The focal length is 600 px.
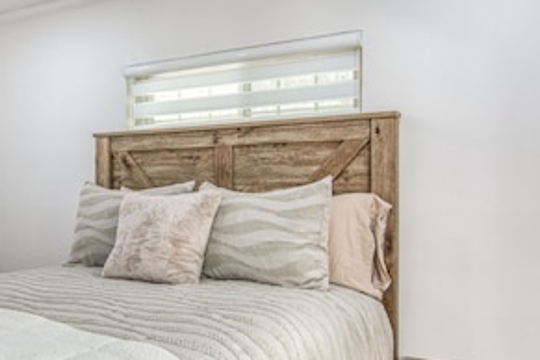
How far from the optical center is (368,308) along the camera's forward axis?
94.5 inches

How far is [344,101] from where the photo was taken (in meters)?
2.93

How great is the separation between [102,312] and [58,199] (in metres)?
2.00

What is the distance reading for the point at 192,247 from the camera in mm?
2460

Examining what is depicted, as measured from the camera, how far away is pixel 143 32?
3.37 metres

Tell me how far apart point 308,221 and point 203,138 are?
0.87 metres

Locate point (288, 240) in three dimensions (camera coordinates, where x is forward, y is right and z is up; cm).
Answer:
(243, 6, -24)

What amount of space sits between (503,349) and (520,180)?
0.66 meters

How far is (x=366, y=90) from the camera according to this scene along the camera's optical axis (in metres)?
2.81

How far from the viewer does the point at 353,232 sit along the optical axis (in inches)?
101

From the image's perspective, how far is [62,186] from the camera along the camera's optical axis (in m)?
3.60

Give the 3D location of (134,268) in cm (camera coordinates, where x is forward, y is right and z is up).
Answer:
(244, -57, -37)

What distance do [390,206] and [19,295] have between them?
5.12 feet

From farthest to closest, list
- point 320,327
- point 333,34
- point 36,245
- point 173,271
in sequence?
point 36,245 → point 333,34 → point 173,271 → point 320,327

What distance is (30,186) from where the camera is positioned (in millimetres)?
3724

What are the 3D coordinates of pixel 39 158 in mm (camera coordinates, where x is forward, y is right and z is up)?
(3696, -1492, 141)

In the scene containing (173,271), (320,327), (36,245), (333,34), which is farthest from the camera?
(36,245)

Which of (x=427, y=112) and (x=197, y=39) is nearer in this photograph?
(x=427, y=112)

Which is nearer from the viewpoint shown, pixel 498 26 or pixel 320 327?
pixel 320 327

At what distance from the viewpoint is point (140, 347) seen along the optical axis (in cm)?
132

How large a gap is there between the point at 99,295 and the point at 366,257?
1.11 meters

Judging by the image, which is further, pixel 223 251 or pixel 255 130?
pixel 255 130

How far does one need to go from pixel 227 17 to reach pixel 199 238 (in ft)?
4.14
